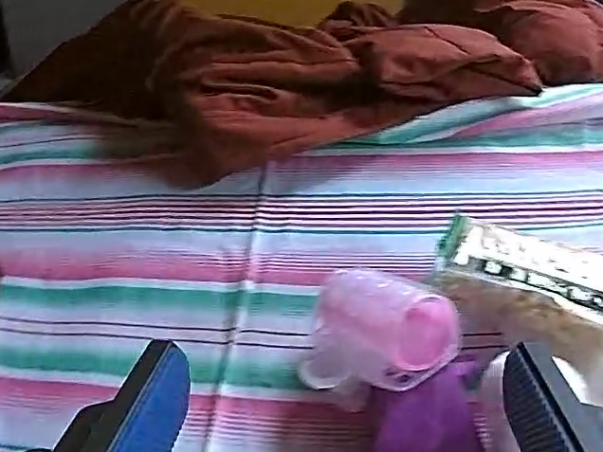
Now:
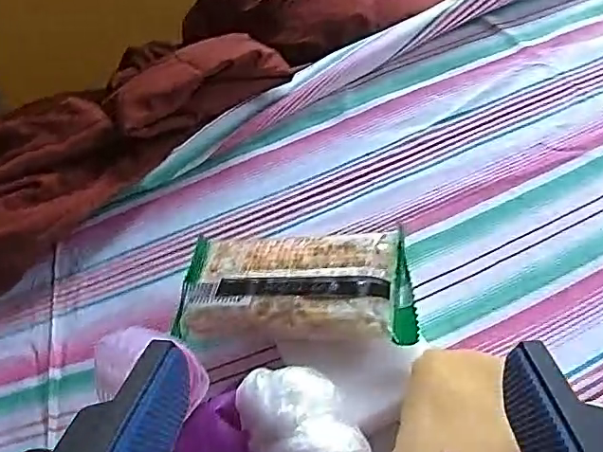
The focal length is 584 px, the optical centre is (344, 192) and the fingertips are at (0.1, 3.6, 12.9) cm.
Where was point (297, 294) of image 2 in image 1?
[556, 292]
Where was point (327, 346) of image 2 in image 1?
[564, 348]
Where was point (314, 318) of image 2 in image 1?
[568, 319]
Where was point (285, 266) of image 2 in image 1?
[543, 264]
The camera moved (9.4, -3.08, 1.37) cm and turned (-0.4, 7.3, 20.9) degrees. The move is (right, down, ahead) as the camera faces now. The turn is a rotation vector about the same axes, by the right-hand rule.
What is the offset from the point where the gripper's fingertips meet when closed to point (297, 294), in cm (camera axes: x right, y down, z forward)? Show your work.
Match in image 1: (556, 292)
Lens distortion: too large to triangulate
Depth ≈ 24.4 cm
Right of the camera = (x - centre x) * depth / focal length = (297 - 344) * 24.4 / 584 = -2.0 cm
Down from the camera = (y - centre y) * depth / focal length = (294 - 192) * 24.4 / 584 = 4.3 cm
Offset = (right, down, depth) - fingertips = (-2.0, 4.3, 24.4) - (0.1, 3.6, 12.9) = (-2.1, 0.7, 11.5) cm
Is that point where the fingertips would close? no
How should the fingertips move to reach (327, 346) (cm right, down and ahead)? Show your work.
Match in image 1: (564, 348)
Lens distortion: too large to triangulate
Depth ≈ 24.1 cm
Right of the camera = (x - centre x) * depth / focal length = (327 - 344) * 24.1 / 584 = -0.7 cm
Down from the camera = (y - centre y) * depth / focal length = (346 - 192) * 24.1 / 584 = 6.4 cm
Offset = (right, down, depth) - fingertips = (-0.7, 6.4, 24.1) - (0.1, 3.6, 12.9) = (-0.8, 2.8, 11.2) cm
Is that point where the fingertips would close? no
